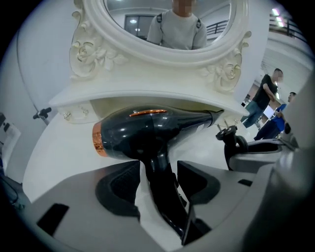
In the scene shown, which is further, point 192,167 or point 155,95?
point 155,95

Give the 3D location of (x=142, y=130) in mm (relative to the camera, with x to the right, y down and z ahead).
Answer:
(-21, 7, 97)

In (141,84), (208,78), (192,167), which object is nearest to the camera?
(192,167)

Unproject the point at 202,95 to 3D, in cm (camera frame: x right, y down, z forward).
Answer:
(11.0, -7.4, 16.2)

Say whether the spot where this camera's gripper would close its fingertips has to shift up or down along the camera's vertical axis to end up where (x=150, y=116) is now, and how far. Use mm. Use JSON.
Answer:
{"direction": "up", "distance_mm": 65}

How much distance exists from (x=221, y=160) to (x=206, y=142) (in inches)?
2.65

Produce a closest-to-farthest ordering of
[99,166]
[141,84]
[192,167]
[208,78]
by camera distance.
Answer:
[192,167]
[99,166]
[141,84]
[208,78]

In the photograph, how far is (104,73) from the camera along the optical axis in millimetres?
175

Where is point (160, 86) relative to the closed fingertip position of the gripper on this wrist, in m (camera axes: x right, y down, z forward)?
(-0.003, -0.144, 0.052)

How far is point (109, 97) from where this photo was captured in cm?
13.9

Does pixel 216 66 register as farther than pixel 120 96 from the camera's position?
Yes

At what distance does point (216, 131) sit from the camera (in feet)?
0.711

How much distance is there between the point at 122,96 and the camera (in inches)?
5.29

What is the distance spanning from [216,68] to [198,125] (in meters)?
0.250

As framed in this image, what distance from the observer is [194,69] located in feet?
0.635

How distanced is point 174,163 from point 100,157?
0.151 metres

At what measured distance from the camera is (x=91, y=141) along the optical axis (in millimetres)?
139

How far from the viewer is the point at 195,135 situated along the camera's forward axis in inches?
7.51

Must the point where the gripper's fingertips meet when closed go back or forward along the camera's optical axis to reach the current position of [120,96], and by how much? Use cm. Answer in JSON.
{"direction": "forward", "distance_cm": 2.5}

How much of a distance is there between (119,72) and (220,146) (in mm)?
376

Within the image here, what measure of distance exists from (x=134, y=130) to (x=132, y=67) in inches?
7.89

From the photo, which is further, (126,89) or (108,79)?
(108,79)

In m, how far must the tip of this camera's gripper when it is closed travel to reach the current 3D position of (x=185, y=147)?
0.076

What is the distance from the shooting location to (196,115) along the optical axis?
13.7 cm

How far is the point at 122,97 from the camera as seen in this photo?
5.44 inches

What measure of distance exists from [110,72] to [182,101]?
0.229 metres

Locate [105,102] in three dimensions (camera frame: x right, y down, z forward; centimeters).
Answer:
(-12.3, -5.3, 14.8)
